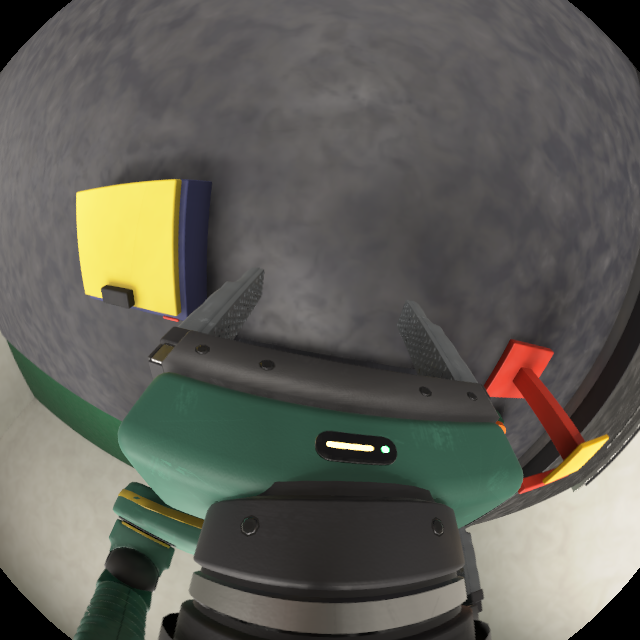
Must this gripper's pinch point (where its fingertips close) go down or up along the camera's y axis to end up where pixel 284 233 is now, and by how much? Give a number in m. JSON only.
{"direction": "up", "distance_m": 0.062}

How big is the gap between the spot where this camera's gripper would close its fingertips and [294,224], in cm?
8.0

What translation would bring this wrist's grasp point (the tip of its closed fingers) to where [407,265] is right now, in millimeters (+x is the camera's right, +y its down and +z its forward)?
(73, -35, 33)

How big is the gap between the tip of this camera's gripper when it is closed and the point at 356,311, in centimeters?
6.5

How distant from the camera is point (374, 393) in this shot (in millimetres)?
67

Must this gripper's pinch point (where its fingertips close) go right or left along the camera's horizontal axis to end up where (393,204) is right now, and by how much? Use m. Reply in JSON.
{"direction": "right", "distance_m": 0.055}

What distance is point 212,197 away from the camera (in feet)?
0.647

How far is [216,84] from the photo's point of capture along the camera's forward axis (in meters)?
0.141

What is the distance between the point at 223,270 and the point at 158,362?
0.582 ft

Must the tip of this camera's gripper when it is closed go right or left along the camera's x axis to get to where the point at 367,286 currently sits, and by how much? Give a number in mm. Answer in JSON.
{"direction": "right", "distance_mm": 35}

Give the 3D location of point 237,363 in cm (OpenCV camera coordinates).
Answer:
(-2.4, 1.2, 6.6)

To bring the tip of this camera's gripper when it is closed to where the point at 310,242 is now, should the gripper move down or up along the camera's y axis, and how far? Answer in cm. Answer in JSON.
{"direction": "up", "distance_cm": 5.4}

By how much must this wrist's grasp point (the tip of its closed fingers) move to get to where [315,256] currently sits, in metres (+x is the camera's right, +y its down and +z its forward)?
(-0.015, -0.042, 0.036)

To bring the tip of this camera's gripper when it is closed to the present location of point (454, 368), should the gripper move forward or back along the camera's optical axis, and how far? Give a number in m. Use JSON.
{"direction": "back", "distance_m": 0.078}

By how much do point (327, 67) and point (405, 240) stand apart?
7.24 inches

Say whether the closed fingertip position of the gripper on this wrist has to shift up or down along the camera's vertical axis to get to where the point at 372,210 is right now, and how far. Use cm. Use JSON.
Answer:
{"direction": "up", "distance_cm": 8.0}

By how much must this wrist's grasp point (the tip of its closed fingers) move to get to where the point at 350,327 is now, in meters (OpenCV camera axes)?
(0.021, 0.025, 0.067)

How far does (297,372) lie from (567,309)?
390mm

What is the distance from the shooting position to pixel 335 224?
0.206m

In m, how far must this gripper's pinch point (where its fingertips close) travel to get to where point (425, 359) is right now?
0.083
